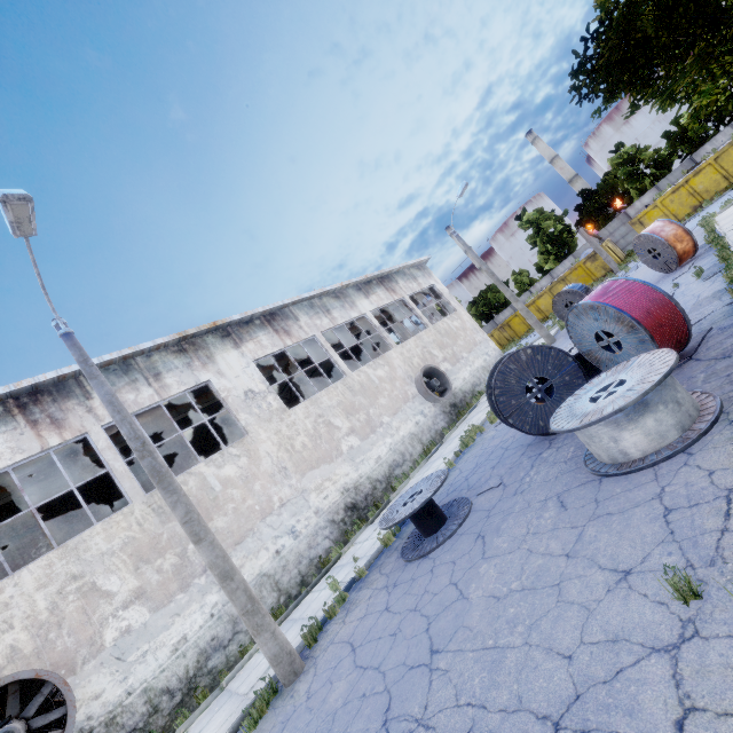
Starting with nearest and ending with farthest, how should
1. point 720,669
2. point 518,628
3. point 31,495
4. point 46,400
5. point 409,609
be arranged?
point 720,669
point 518,628
point 409,609
point 46,400
point 31,495

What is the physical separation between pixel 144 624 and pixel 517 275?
5780 cm

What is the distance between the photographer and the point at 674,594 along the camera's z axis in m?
3.16

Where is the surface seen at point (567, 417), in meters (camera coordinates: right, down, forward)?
(3.35, 0.85, 6.11)

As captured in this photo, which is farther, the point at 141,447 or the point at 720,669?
the point at 141,447

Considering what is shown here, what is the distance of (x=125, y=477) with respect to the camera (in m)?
11.0

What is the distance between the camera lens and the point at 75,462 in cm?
1298

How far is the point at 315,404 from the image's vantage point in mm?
15898

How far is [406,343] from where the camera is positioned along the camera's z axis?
21.4 m

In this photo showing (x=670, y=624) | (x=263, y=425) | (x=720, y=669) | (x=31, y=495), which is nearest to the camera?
(x=720, y=669)

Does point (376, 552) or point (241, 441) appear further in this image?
point (241, 441)

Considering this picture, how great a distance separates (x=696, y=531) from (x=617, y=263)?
3487 centimetres

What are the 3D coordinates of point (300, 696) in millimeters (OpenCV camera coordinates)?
(-1112, 5578, 6188)

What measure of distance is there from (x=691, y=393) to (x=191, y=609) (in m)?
12.6

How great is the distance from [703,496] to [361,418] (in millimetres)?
13430

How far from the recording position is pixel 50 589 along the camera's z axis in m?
9.04

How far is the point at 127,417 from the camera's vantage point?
7.79 m

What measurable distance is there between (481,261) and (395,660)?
2067 cm

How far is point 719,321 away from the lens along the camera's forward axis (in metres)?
7.61

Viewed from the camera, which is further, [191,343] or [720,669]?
[191,343]

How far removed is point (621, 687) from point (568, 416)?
394 centimetres

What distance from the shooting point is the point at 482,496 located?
27.2 ft

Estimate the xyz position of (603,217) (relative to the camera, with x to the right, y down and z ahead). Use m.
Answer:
(25.95, -16.40, 40.22)
